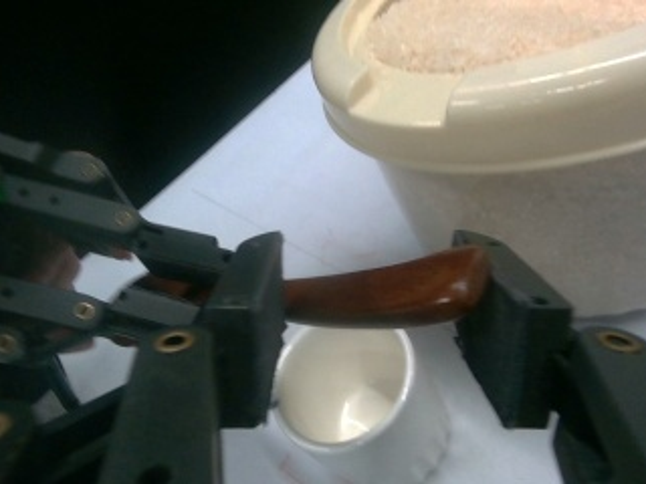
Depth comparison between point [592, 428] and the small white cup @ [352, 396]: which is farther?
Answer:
Probably the small white cup @ [352, 396].
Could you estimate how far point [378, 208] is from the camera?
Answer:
Looks like 34.3 cm.
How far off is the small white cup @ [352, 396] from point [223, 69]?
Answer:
Looks like 100.2 cm.
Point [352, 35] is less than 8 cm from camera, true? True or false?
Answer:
false
